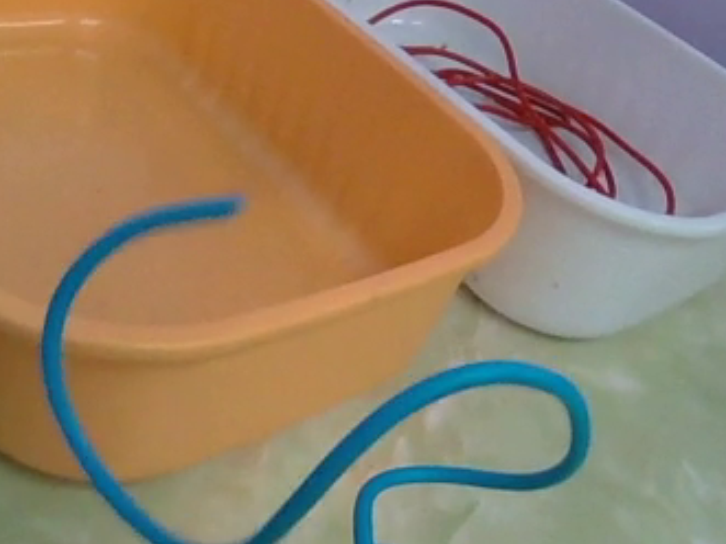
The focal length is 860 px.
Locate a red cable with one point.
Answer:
(534, 115)

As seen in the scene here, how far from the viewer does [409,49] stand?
1.428ft

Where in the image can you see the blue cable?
(55, 354)

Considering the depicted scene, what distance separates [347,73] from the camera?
0.983 feet

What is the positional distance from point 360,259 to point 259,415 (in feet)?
0.32

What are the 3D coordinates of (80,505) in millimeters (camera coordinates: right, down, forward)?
(-68, 56, 204)

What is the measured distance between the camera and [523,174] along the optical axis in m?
0.26

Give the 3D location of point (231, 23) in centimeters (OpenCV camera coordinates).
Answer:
(-5.1, -9.7, 33.6)

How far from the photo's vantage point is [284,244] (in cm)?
29.5

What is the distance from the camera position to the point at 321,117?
1.021 ft

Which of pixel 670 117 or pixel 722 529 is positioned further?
pixel 670 117

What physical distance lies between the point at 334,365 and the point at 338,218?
10.0 cm

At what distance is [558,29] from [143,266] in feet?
0.83

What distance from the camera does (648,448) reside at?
27.4 cm

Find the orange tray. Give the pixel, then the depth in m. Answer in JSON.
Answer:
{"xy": [207, 367], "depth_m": 0.176}

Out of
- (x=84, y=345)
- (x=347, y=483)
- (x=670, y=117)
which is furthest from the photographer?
(x=670, y=117)

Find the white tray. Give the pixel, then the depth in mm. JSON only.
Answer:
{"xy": [626, 259], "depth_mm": 275}

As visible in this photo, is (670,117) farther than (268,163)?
Yes

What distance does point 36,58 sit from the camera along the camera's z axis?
0.34m

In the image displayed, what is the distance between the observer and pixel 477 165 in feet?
0.85

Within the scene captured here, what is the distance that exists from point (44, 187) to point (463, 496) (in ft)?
0.55
